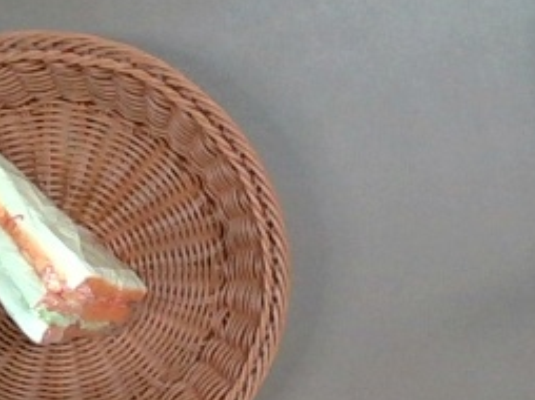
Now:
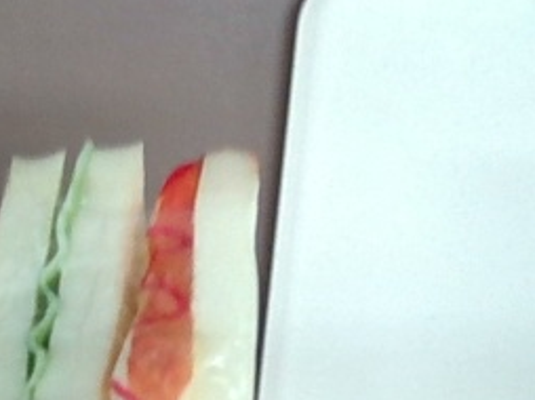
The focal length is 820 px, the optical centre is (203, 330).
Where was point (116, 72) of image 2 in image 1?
[443, 103]
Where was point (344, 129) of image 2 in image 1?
out of view
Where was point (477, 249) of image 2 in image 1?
out of view
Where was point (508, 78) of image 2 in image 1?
out of view
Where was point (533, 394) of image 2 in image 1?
out of view
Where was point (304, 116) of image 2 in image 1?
out of view
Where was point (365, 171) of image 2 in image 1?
out of view
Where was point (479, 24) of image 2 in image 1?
out of view
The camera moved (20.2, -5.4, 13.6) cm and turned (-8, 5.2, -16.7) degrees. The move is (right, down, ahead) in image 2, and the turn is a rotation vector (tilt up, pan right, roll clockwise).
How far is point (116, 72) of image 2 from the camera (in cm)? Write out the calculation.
In image 1: (443, 103)
Lens distortion: small
Corrected for the turn = (443, 103) rotated by (8, -5.2, 16.7) degrees = (446, 54)
Parallax in x = 446 − 116 = 330 px
Pixels from centre = 446 − 203 = 243 px
Depth = (focal length × move right − pixels from centre × move ahead) ÷ parallax = (820 × 20.2 − 243 × 13.6) ÷ 330 = (16564 − 3304.8) ÷ 330 = 13259.2 ÷ 330 = 40.2 cm
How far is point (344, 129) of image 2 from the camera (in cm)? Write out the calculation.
In image 1: out of view, so can't triangulate
Estimated depth ≈ 41.3 cm
